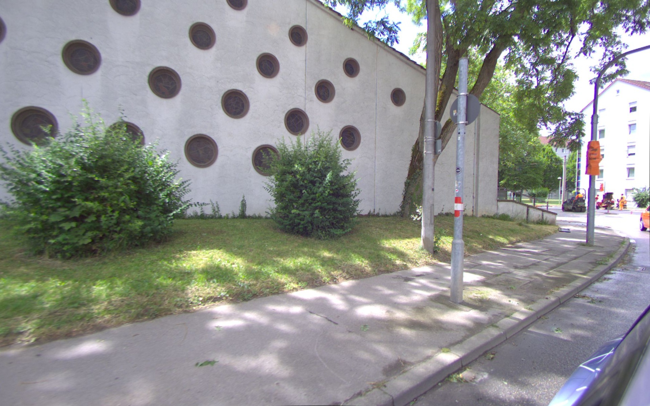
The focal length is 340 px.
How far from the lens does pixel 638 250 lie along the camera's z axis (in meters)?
10.2

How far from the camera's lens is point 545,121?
42.5ft

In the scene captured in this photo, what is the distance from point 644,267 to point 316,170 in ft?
25.5

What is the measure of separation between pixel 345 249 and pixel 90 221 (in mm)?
4248

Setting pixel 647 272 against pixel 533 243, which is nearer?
pixel 647 272

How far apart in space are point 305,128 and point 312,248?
237 inches

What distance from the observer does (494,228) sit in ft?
35.4

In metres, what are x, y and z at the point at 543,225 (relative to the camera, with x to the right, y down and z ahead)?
(9.25, 1.06, 13.98)

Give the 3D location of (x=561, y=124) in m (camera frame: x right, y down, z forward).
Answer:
(8.73, -2.61, 12.18)

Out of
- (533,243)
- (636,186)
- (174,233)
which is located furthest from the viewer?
(636,186)

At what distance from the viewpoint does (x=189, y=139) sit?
397 inches

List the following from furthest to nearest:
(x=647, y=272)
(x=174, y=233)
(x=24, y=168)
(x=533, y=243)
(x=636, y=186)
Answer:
(x=636, y=186) → (x=533, y=243) → (x=647, y=272) → (x=174, y=233) → (x=24, y=168)

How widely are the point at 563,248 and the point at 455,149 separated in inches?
227

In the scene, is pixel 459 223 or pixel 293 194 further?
pixel 459 223

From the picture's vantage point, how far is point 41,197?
439 centimetres

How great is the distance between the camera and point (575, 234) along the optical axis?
41.5 feet

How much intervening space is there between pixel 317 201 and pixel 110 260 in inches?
153

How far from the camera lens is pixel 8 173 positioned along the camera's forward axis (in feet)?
15.2

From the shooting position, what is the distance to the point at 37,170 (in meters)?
4.42

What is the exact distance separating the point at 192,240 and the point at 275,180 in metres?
2.32

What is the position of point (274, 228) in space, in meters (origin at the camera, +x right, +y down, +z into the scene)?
(-1.08, 0.66, 7.79)

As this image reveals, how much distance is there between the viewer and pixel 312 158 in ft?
24.4
